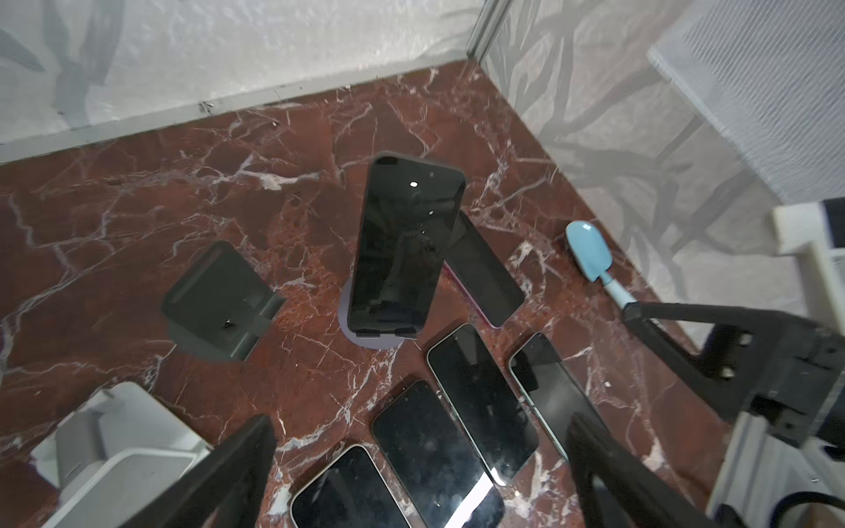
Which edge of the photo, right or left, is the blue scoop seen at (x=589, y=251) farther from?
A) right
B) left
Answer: B) left
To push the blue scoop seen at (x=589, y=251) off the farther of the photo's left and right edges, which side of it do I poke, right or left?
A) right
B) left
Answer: A) right
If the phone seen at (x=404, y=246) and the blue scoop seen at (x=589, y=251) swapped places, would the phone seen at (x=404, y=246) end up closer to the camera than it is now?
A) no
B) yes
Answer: A) no
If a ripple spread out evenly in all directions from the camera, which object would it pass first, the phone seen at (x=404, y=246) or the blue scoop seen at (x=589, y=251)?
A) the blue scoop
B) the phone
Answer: B) the phone
